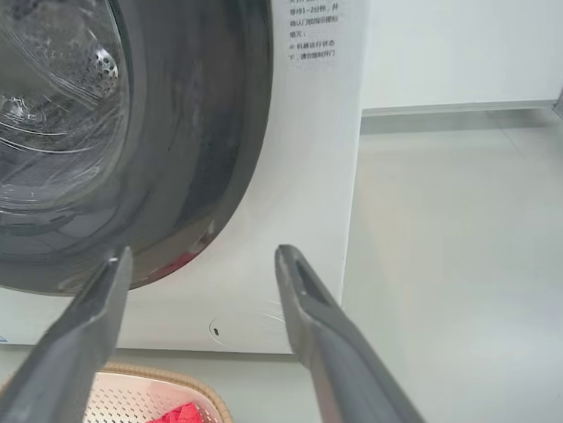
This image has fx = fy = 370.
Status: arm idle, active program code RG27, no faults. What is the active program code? RG27
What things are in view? washing machine, basket, red cloth, gripper fingers
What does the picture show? A gripper's two fingers are in front of a white front-loading washing machine, with a basket holding something red below it.
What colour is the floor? light grey
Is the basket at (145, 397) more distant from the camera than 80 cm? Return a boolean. False
